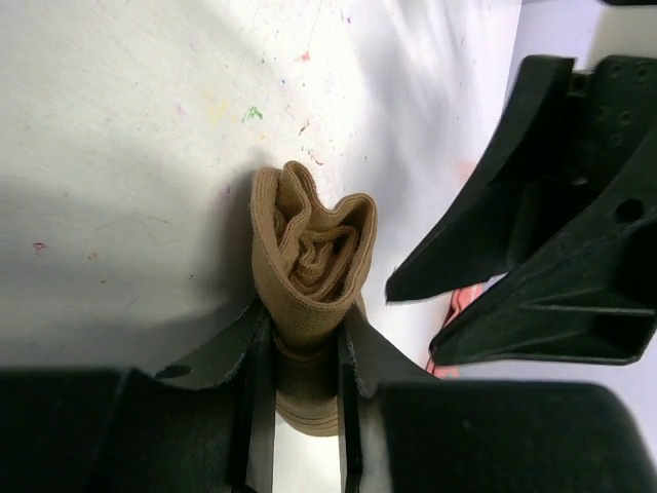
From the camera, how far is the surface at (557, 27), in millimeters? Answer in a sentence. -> From where the picture was taken, the surface at (557, 27) is about 639 mm away.
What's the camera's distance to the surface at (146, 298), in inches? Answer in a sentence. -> Looking through the camera, the surface at (146, 298) is about 4.4 in away.
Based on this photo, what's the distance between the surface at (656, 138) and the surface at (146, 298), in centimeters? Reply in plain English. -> Straight-line distance, the surface at (656, 138) to the surface at (146, 298): 16.1 cm.
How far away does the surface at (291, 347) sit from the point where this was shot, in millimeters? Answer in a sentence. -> From the viewpoint of this photo, the surface at (291, 347) is 90 mm away.
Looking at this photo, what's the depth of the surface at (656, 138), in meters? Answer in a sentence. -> The estimated depth of the surface at (656, 138) from the camera is 0.124 m.
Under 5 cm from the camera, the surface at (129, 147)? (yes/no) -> no
